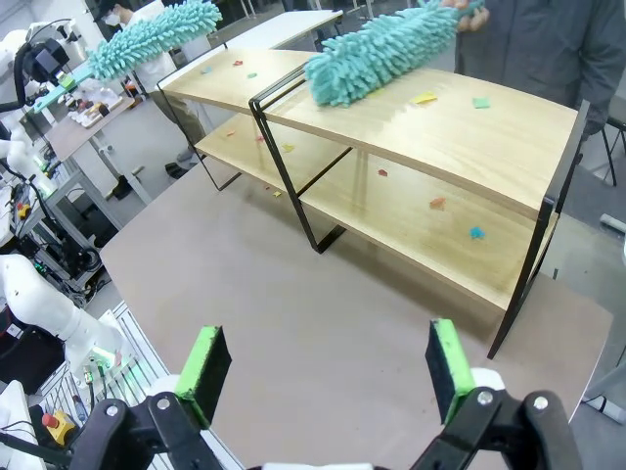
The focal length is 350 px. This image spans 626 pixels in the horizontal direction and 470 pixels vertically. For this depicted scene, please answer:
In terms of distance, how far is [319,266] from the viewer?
2.349 ft

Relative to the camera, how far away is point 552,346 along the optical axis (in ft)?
1.549

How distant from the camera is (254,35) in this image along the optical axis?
1.839 m

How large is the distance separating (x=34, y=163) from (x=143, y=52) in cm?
190.4

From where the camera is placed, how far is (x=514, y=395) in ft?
1.470

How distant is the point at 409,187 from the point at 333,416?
0.393 metres

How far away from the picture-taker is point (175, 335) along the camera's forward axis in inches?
27.62

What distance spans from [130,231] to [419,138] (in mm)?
924

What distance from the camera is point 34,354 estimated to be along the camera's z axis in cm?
160.6

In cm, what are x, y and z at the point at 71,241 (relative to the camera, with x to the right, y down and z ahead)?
(-171.2, -0.4, 209.7)

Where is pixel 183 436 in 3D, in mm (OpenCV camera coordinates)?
(-34, 51, 79)

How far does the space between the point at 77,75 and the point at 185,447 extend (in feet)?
2.324

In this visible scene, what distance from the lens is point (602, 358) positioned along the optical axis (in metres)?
1.073

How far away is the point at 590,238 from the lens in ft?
4.668

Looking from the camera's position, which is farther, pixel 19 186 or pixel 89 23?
pixel 89 23

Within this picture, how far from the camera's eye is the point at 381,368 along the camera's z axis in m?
0.549

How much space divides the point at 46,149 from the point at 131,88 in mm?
2698

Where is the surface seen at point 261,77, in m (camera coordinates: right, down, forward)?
(-0.093, -0.291, 0.579)

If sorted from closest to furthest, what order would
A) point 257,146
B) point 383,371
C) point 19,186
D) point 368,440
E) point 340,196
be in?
point 368,440 → point 383,371 → point 340,196 → point 257,146 → point 19,186

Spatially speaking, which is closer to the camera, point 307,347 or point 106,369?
point 307,347

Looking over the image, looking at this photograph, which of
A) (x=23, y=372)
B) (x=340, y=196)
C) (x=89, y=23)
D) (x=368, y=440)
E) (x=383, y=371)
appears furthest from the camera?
(x=89, y=23)

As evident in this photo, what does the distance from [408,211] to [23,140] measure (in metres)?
2.450

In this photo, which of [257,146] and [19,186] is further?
[19,186]
